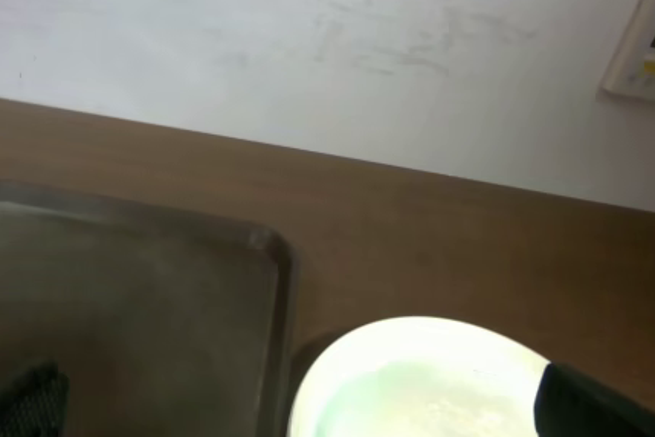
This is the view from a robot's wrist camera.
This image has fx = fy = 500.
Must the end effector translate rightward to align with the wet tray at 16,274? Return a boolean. False
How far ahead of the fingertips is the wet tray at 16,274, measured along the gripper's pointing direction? 22.6 cm more.
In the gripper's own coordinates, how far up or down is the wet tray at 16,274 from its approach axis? It's 12.0 cm down in the gripper's frame.
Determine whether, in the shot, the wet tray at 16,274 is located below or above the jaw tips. The wet tray at 16,274 appears above the jaw tips in the shot.
